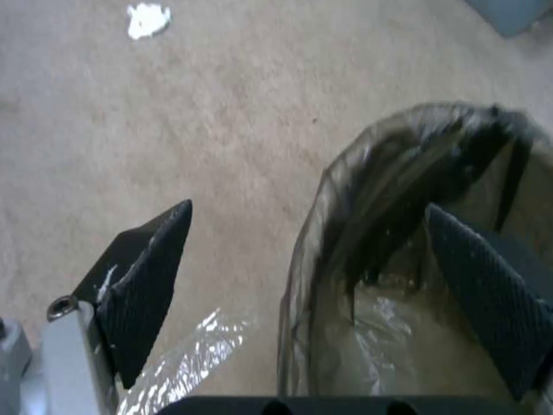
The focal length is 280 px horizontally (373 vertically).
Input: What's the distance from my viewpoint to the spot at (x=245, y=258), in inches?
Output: 15.9in
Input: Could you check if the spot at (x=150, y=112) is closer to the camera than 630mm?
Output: yes
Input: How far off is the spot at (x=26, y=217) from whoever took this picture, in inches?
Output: 15.1in
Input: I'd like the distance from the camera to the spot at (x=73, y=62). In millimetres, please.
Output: 493mm
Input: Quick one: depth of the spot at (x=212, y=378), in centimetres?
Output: 33.9cm
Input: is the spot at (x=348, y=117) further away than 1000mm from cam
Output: no
